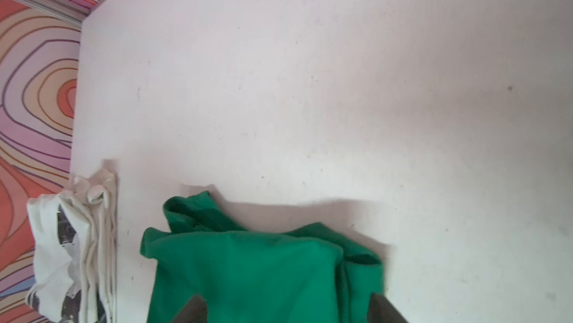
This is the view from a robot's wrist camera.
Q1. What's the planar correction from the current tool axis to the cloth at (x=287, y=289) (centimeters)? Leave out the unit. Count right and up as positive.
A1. (0.4, -8.4)

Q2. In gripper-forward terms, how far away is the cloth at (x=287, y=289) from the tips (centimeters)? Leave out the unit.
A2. 7.5

